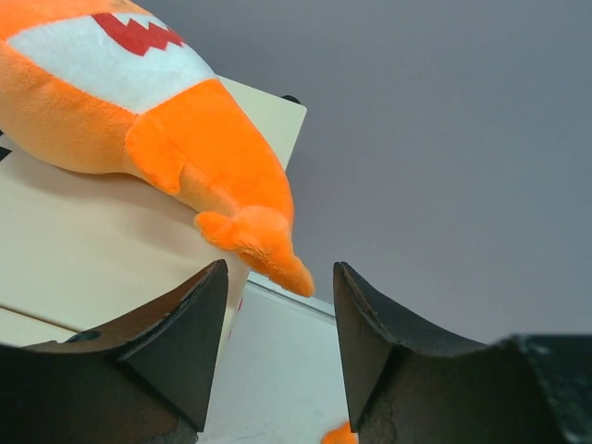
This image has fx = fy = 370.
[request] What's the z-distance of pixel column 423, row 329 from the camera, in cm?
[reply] 7.9 cm.
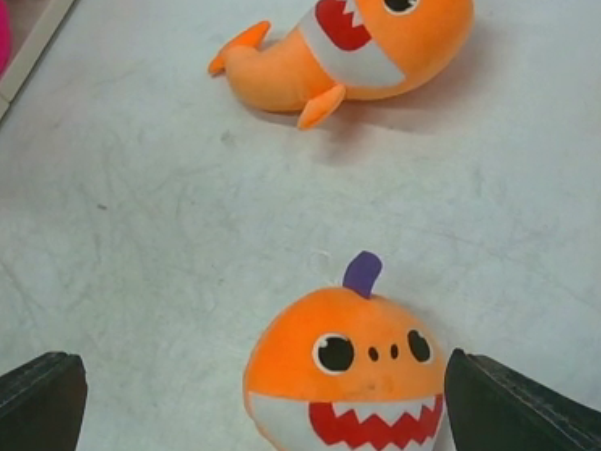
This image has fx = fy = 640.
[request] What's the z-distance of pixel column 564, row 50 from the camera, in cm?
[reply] 51.7 cm.
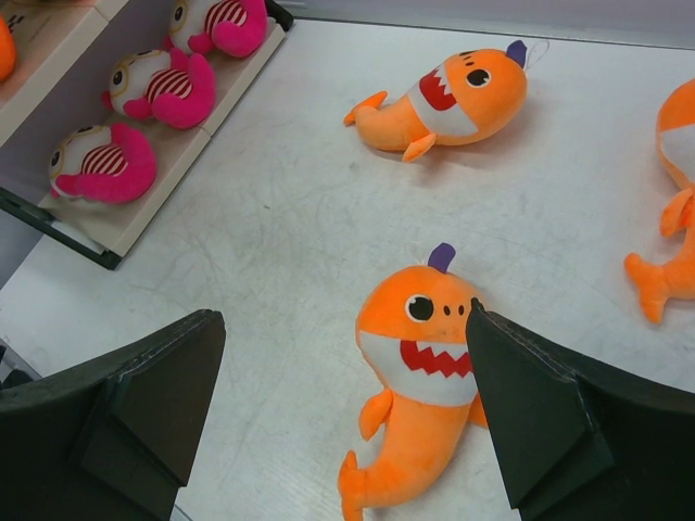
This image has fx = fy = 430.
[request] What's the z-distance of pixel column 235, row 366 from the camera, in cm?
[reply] 49.1 cm.
